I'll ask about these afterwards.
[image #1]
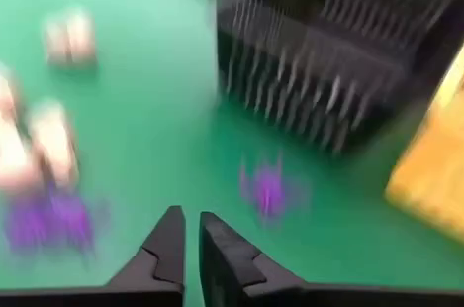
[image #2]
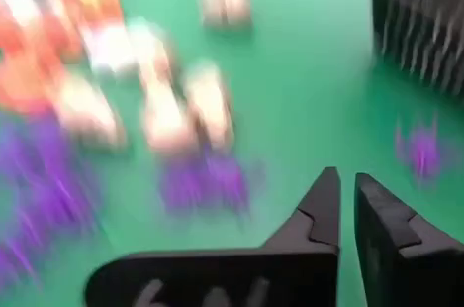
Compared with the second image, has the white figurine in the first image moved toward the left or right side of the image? Left
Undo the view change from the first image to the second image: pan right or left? Right
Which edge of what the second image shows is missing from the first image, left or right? Left
